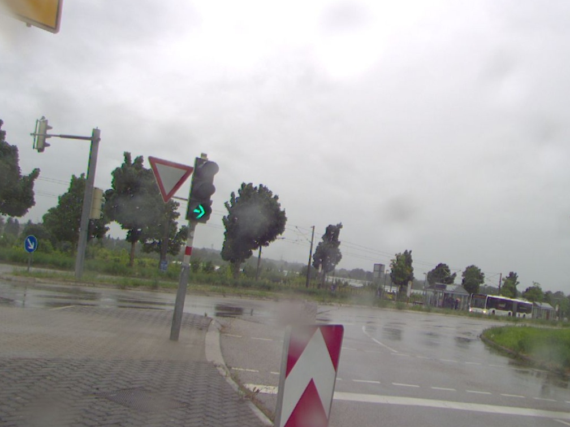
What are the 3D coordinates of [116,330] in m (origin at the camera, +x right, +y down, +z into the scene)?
(-3.14, 2.12, 10.66)

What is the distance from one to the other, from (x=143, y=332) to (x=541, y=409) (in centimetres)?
730

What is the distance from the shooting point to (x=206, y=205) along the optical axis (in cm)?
1037

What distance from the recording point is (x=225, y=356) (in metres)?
9.67

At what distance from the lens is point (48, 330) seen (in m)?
9.47

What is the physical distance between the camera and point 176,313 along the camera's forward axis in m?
14.3

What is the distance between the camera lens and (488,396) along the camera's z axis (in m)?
9.00

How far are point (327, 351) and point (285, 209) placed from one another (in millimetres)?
39716

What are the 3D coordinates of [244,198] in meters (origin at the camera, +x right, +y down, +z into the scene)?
(-3.58, -1.21, 51.36)

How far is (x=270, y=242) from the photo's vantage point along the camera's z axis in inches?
2098

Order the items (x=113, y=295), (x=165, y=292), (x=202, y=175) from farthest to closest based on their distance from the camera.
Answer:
(x=165, y=292)
(x=113, y=295)
(x=202, y=175)

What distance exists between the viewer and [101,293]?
745 inches

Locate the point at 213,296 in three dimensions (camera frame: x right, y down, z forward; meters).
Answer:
(-3.10, 3.52, 24.64)

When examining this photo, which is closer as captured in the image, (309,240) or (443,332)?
(443,332)

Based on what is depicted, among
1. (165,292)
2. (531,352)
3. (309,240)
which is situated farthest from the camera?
(309,240)

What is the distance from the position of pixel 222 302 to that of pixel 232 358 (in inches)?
510

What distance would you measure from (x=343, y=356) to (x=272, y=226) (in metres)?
39.5

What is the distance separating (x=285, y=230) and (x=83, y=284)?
32.7 meters

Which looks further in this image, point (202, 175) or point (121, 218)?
point (121, 218)

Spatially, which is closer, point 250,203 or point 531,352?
point 531,352

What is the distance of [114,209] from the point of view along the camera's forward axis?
45.8 metres

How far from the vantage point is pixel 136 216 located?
4450cm

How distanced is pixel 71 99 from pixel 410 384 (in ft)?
23.2
